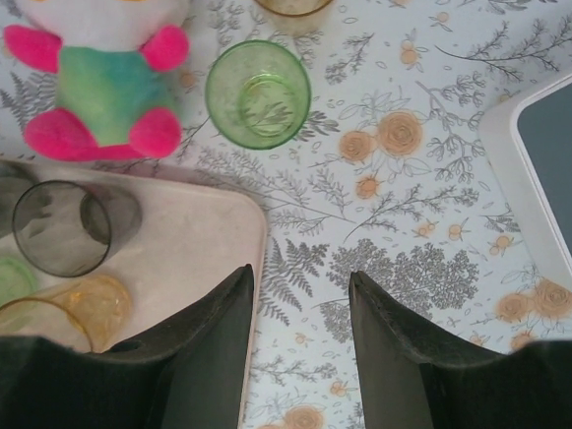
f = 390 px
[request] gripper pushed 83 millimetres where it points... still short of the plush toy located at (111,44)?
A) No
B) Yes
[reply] B
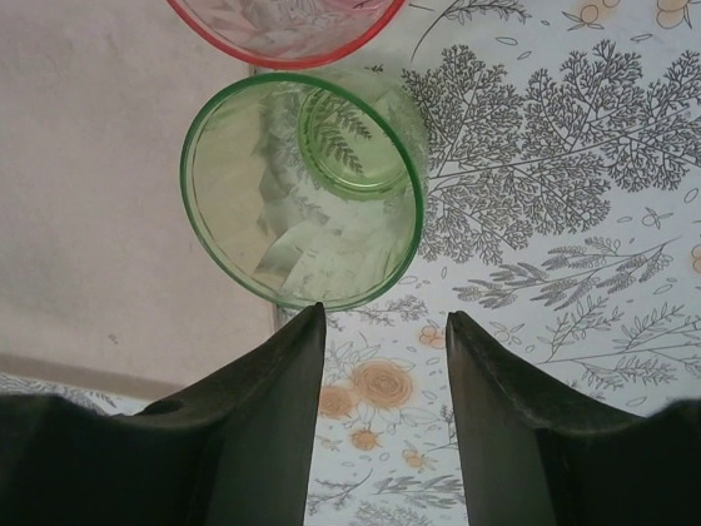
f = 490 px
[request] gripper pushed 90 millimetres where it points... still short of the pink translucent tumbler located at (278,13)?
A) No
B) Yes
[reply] B
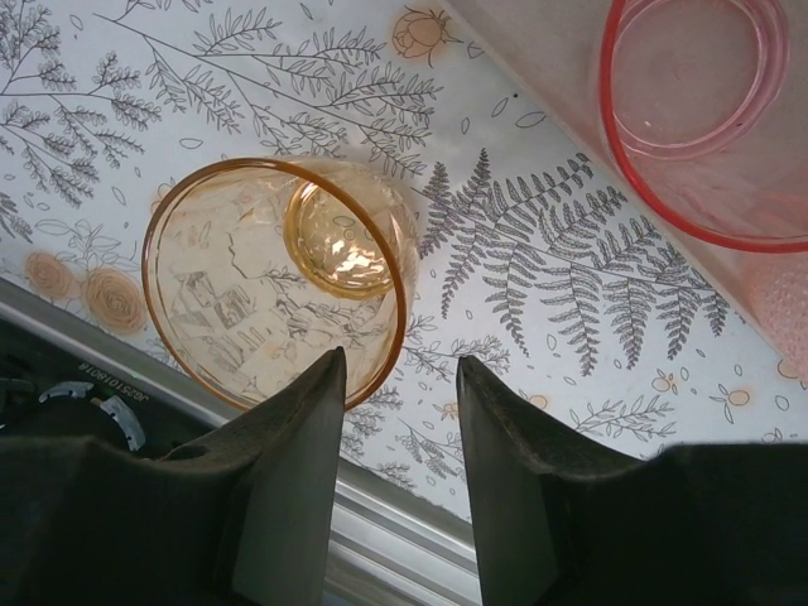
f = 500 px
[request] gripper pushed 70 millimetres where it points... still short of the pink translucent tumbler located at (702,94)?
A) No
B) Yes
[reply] B
